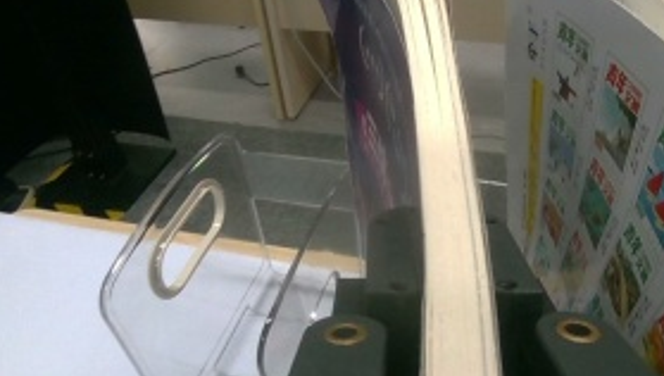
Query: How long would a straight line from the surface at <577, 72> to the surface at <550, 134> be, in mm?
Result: 38 mm
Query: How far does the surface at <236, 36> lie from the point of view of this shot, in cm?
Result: 238.3 cm
